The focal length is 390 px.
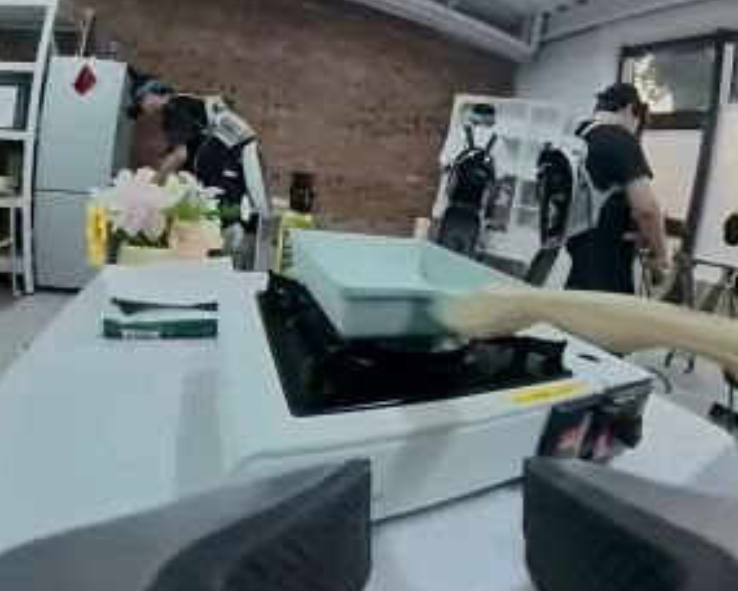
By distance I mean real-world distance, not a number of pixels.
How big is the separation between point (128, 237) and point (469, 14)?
4.090 meters

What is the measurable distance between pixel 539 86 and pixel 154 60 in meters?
3.600

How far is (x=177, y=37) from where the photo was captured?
279.8 centimetres

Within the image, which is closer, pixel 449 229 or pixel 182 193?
pixel 182 193

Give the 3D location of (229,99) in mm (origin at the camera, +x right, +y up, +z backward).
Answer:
(-1220, 1609, -3068)

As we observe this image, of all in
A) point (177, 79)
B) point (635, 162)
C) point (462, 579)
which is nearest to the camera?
point (462, 579)

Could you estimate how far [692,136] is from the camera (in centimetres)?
217.7

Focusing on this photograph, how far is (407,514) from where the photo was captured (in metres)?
0.247

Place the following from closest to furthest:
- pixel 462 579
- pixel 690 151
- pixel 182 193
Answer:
1. pixel 462 579
2. pixel 182 193
3. pixel 690 151

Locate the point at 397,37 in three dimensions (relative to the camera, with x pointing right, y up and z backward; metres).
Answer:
(0.191, 2.445, -3.289)

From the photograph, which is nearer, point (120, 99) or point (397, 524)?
point (397, 524)

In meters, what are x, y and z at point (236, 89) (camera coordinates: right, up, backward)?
(-1.162, 1.702, -3.061)

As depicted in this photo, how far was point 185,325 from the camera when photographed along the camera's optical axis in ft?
1.526

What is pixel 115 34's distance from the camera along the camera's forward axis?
8.644 feet

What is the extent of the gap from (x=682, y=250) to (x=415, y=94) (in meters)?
2.772

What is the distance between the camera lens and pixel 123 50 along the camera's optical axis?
269.9 cm

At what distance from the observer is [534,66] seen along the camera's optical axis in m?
3.482

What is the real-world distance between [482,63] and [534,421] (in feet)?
14.163

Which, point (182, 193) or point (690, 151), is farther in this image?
point (690, 151)

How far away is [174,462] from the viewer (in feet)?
0.887

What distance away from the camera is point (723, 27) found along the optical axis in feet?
5.682

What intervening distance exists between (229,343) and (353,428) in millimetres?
128

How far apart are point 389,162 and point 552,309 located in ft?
12.025
